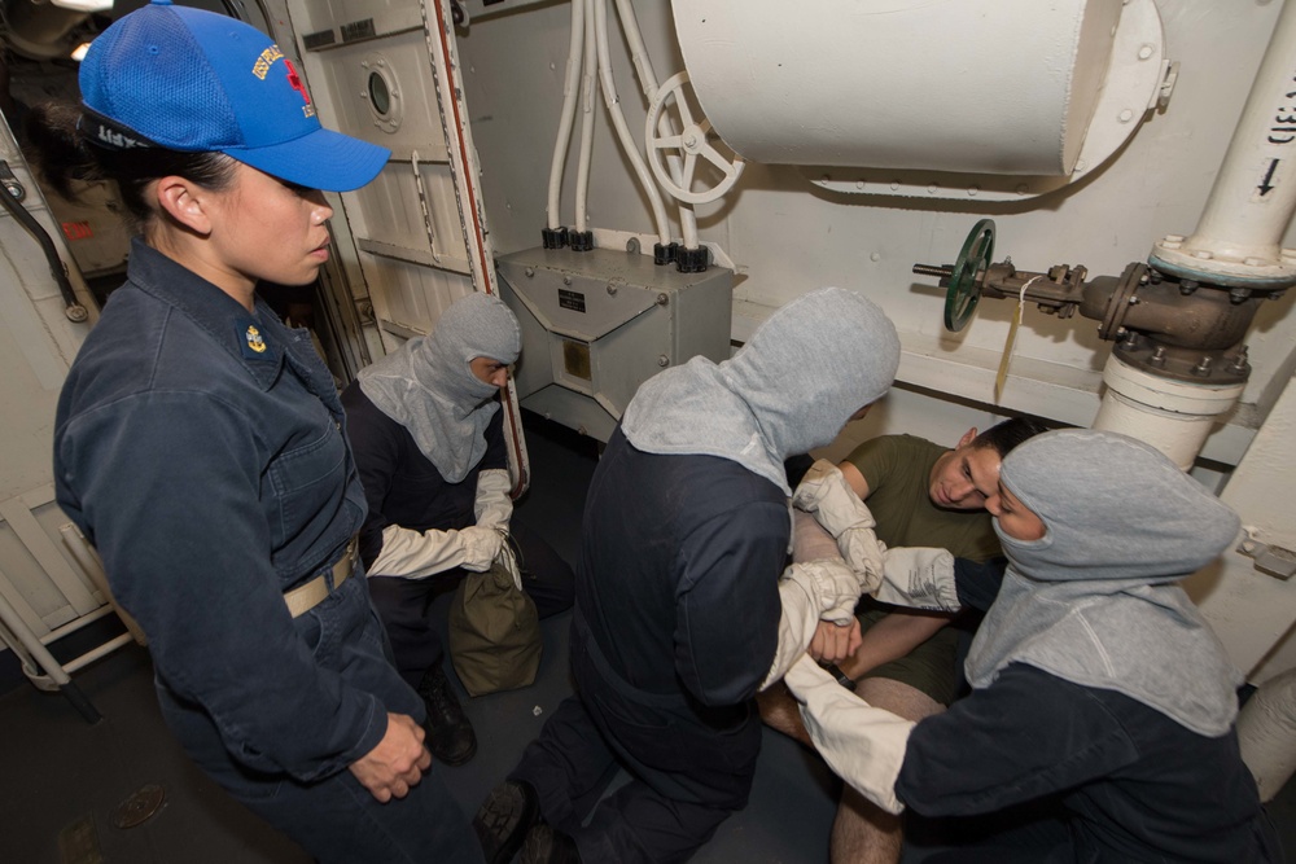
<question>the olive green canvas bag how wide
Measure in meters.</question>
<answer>0.20 m</answer>
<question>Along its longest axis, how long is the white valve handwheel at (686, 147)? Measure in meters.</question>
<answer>0.25 m</answer>
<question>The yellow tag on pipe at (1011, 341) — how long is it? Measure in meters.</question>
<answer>0.23 m</answer>
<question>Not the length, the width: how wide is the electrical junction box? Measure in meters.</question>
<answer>0.50 m</answer>
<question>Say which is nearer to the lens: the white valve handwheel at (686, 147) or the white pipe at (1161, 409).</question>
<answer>the white pipe</answer>
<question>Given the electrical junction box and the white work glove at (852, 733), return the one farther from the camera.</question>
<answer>the electrical junction box</answer>
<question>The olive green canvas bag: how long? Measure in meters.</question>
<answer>0.34 m</answer>
